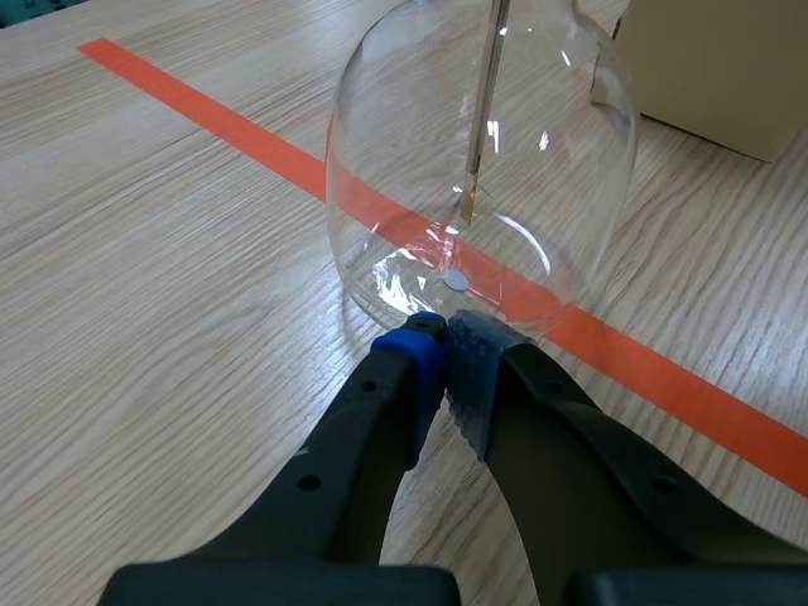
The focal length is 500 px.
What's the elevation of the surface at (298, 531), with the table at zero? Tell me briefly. It's 8.3cm up.
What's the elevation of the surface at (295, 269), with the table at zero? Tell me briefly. Its height is 0.0cm.
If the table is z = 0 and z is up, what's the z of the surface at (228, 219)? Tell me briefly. It's 0.0cm up.
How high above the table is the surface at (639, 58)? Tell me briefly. Its height is 2.8cm.
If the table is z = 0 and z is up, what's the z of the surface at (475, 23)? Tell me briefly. It's 9.7cm up.
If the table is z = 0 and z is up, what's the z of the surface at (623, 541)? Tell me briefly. Its height is 7.4cm.
